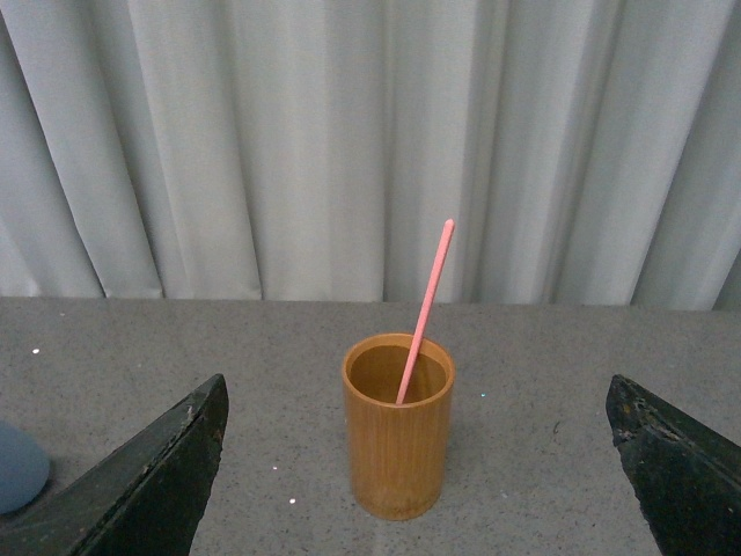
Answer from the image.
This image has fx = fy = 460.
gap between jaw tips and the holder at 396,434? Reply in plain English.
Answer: It measures 23.4 cm.
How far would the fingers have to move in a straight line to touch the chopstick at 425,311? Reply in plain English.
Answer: 25.8 cm in a straight line.
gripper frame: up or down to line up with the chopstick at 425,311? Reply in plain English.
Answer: Move down.
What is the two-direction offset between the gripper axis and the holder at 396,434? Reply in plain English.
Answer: It's 0.9 cm right and 18.1 cm down.
